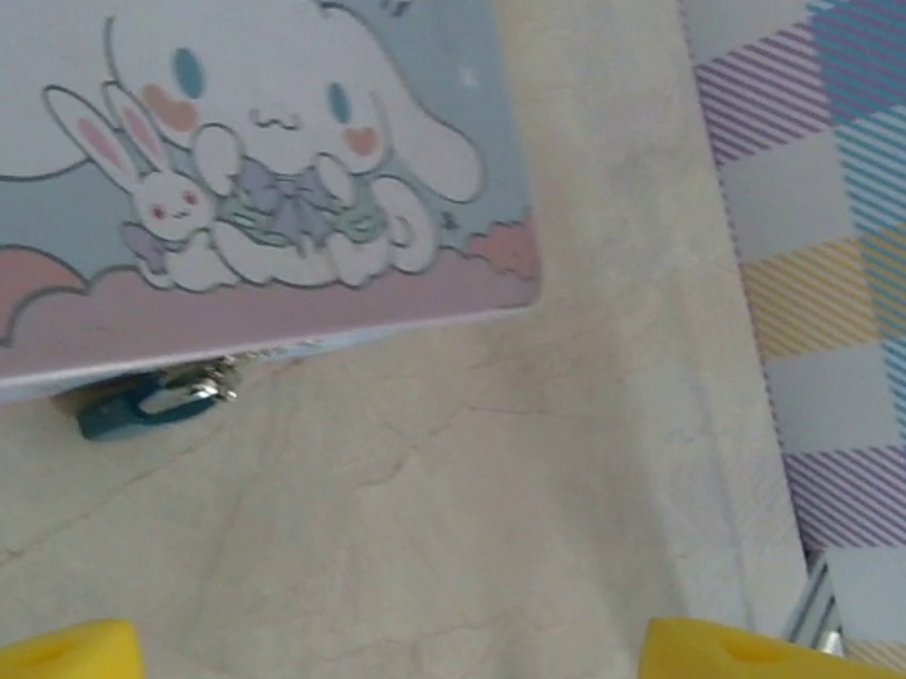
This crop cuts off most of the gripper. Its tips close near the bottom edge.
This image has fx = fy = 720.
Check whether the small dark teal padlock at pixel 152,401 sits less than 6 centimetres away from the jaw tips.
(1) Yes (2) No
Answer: 2
